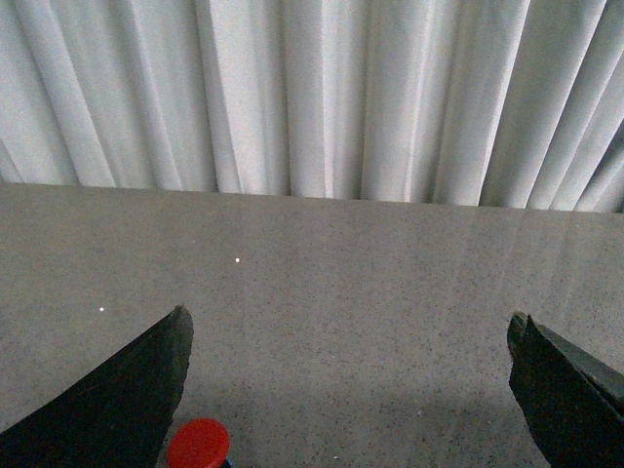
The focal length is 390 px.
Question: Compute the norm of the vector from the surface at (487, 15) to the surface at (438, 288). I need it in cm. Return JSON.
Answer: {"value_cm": 36.2}

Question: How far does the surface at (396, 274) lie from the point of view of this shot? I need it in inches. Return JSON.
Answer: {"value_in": 20.4}

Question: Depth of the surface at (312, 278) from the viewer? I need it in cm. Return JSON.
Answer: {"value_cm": 50.9}

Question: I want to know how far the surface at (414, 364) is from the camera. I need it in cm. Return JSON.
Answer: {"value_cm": 38.9}

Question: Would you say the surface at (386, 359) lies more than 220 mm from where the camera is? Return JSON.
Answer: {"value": true}

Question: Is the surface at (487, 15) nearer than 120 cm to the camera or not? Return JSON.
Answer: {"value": true}

